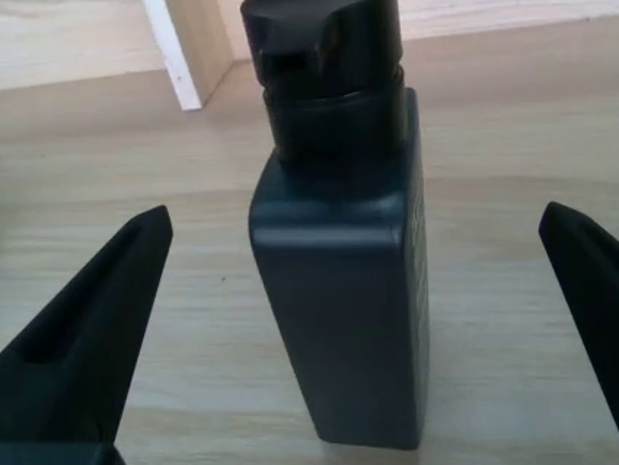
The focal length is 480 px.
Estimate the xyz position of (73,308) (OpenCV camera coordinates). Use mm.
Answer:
(-43, 14, 90)

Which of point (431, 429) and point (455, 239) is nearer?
point (431, 429)

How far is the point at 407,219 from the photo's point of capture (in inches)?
3.87

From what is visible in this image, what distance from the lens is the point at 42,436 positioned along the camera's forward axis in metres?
0.067

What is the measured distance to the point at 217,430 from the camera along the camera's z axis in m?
0.186

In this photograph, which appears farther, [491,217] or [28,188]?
[28,188]

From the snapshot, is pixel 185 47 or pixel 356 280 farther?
pixel 185 47

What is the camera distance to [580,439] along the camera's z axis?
0.518 ft

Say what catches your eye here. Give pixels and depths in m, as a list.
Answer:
- black bottle [341, 312]: 0.113 m

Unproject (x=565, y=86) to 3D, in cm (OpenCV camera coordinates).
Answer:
(17.2, -9.8, 32.0)

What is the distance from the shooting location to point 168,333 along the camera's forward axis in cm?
22.8

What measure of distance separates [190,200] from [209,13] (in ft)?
0.696

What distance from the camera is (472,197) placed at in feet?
0.845

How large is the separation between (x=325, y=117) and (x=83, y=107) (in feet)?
1.427

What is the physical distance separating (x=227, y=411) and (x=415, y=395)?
3.36 inches

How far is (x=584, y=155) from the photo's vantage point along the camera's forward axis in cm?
26.4

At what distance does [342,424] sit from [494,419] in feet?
0.187

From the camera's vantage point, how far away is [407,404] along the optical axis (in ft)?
0.456
